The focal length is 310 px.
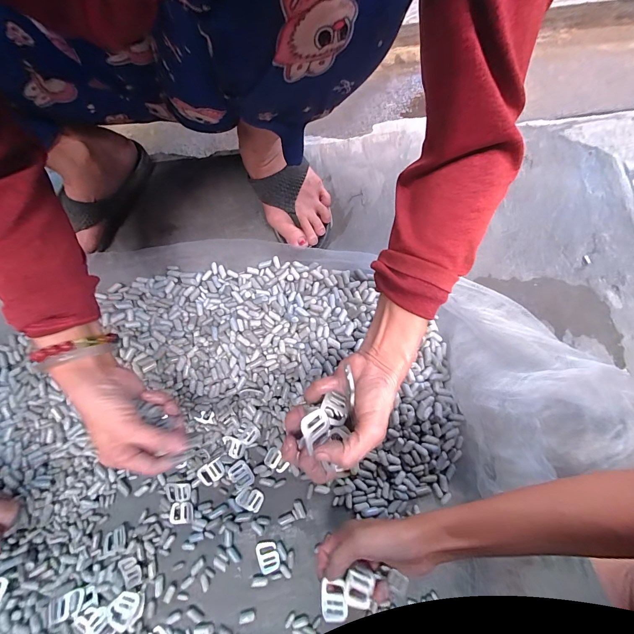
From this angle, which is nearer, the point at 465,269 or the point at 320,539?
the point at 465,269

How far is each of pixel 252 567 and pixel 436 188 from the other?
47.9 cm

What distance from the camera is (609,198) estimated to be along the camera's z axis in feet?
1.602

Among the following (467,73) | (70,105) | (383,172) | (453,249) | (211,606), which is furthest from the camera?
(383,172)

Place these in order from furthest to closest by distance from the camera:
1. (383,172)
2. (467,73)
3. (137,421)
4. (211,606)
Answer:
(383,172)
(211,606)
(137,421)
(467,73)

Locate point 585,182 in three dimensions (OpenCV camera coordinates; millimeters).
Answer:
(422, -211, 490)

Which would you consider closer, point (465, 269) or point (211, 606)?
point (465, 269)

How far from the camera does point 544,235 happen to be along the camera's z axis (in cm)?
48.3

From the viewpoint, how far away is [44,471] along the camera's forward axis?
403 millimetres

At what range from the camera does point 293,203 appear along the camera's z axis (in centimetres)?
44.6

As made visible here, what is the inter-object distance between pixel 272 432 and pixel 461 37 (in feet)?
1.400

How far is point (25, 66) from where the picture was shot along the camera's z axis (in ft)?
0.972

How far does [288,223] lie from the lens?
0.448 meters

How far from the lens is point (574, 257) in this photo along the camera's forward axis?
1.555 ft

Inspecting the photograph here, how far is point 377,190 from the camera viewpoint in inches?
18.88

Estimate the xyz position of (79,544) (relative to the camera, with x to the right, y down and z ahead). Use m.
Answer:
(-0.302, 0.289, 0.397)

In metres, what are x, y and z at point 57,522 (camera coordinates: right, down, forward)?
(-0.328, 0.261, 0.396)

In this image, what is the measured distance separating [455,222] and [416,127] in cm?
33.1

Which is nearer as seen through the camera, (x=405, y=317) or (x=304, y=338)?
(x=405, y=317)

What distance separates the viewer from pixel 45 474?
0.403m

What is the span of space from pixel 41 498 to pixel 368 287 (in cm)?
50.2

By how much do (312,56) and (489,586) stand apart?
1.718ft

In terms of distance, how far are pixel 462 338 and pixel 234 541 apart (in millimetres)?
397
